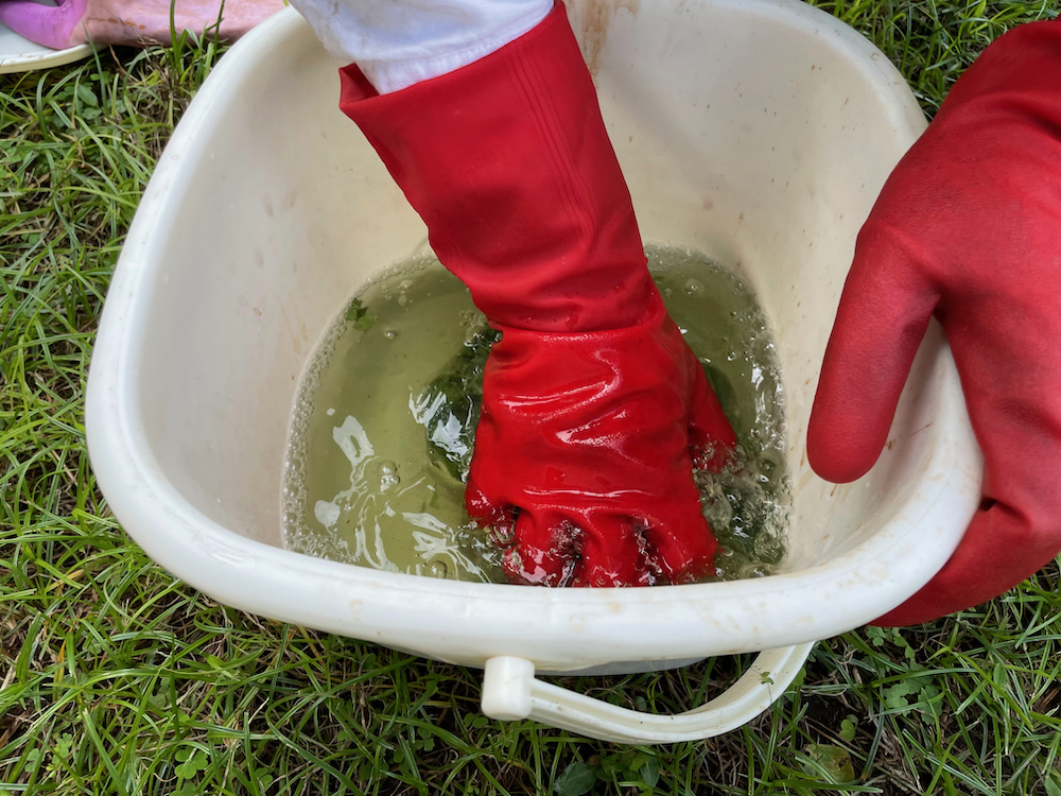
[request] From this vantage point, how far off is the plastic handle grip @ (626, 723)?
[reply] 383 millimetres
